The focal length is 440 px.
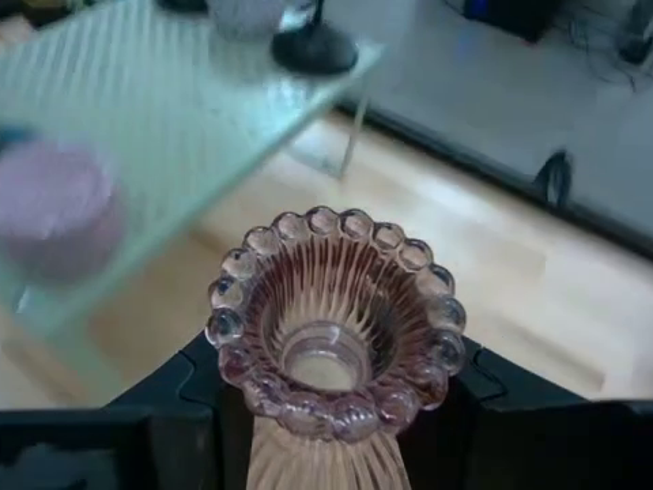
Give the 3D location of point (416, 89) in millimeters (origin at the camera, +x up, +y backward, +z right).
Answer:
(670, -1947, 383)

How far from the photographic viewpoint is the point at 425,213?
445 millimetres

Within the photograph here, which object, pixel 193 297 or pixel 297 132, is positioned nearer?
pixel 297 132

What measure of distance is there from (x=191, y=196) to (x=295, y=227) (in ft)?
0.59

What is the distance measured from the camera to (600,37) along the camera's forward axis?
2.21 metres

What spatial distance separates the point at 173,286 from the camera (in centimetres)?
36.2

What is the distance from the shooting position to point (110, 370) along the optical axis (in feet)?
1.03

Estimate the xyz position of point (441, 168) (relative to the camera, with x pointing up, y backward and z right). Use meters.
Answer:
(0.082, -0.488, 0.121)

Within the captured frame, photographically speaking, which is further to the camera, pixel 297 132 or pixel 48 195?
pixel 297 132

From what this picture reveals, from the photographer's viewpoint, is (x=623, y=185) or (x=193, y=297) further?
(x=623, y=185)

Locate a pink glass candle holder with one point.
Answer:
(328,342)

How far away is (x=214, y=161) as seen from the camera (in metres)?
0.26

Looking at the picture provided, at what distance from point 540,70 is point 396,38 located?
672 mm

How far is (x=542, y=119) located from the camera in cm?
188.5

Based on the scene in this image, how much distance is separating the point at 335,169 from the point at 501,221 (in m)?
0.17

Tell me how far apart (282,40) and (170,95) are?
3.95 inches

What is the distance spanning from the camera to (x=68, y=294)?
0.20 metres

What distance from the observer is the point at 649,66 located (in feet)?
6.88
